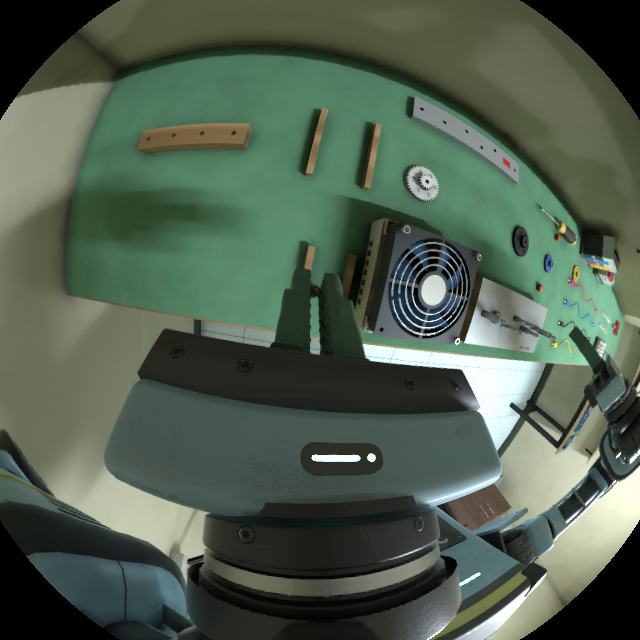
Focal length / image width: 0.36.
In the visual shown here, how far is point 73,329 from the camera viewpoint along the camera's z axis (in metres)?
0.249

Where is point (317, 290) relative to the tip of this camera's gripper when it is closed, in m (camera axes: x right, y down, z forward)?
(0.002, 0.005, -0.003)

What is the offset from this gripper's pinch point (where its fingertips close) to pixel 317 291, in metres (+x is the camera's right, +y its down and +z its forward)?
(0.002, 0.006, -0.001)

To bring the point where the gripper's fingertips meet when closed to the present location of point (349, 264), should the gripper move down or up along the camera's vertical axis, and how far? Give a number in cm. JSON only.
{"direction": "up", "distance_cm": 4.0}

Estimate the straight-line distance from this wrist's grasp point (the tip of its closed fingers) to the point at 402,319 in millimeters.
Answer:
142

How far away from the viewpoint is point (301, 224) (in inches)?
9.91

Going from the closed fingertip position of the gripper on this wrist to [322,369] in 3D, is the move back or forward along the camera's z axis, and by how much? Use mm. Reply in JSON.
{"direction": "back", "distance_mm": 87}

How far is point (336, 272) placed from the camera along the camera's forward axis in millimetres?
274

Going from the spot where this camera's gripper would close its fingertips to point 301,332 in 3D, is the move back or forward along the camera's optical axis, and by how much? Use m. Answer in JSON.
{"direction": "back", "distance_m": 0.057}

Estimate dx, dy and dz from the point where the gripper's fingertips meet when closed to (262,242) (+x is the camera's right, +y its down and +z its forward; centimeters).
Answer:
(-6.4, -6.7, 10.2)

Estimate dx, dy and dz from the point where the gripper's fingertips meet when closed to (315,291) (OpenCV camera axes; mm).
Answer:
(1, 5, 0)

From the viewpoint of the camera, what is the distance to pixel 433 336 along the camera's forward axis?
0.811 ft

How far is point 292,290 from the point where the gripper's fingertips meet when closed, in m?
0.036

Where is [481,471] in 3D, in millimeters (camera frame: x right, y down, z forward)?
(46, 43, 43)

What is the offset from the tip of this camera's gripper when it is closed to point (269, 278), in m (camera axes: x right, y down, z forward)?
(-0.057, -0.026, 0.116)

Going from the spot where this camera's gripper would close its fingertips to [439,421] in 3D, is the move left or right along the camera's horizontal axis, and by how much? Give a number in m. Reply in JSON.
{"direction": "right", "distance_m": 0.039}

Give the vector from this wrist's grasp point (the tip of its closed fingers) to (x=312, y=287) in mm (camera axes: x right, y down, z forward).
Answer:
(-1, 3, -4)
